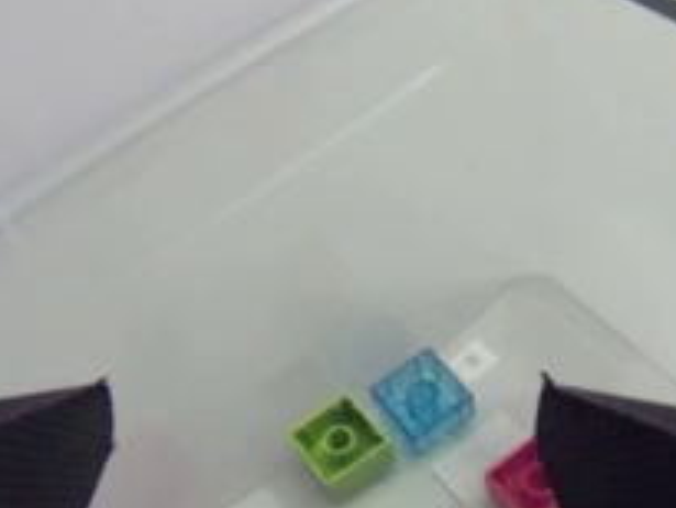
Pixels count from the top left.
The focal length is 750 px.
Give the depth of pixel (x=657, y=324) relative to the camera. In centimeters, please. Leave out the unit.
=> 32.7
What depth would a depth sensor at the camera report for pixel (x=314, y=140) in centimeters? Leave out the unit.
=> 23.3
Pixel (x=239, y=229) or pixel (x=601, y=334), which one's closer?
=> pixel (x=239, y=229)
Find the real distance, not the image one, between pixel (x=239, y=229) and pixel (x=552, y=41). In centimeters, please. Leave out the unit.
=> 13.4
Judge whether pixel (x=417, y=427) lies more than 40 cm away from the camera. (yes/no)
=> no
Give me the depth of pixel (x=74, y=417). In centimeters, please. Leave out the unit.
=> 9.5
